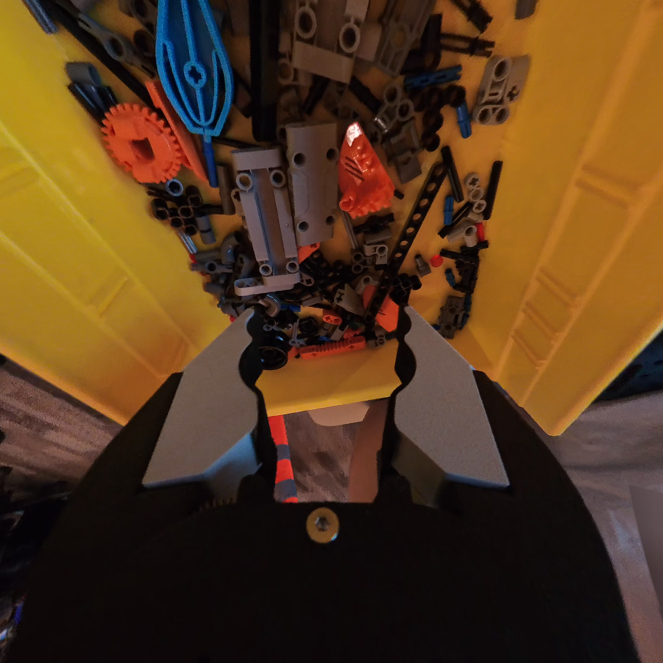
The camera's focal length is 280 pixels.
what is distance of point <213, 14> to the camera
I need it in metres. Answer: 0.100 metres.
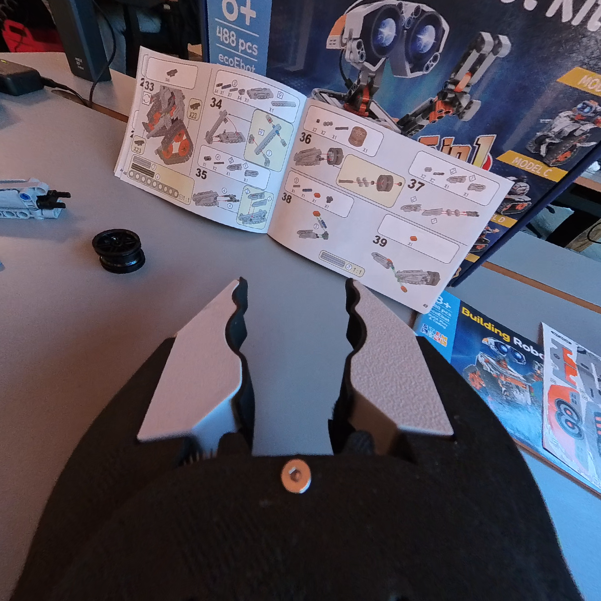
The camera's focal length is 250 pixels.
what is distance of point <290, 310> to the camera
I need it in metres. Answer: 0.214 metres.
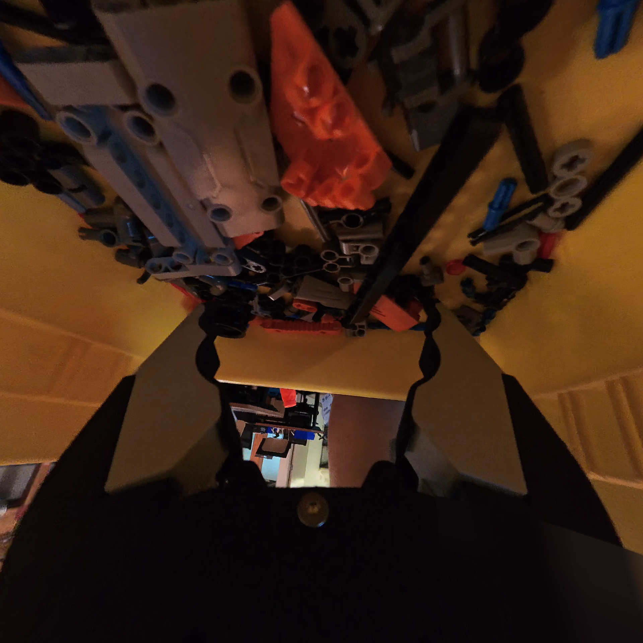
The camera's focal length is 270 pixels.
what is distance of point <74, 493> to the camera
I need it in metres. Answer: 0.057 metres.
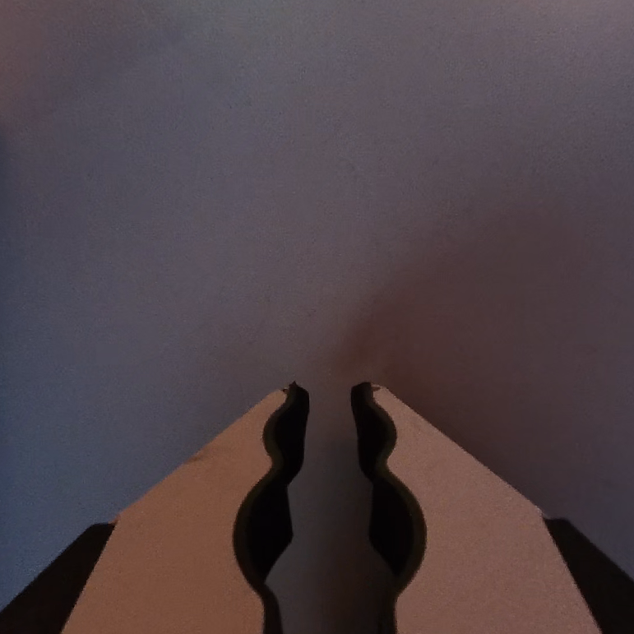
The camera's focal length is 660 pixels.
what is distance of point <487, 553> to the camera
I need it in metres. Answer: 0.084 metres.
